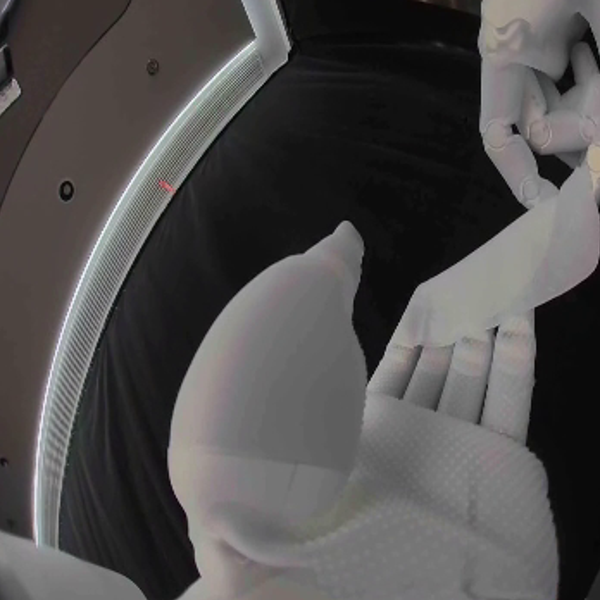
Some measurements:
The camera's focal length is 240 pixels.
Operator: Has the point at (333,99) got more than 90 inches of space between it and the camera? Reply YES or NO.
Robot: NO
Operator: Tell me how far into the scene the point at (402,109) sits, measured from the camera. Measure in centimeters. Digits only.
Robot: 70.3
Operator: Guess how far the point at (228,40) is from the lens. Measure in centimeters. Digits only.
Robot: 98.0
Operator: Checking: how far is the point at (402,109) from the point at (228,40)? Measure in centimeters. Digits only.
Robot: 103.7
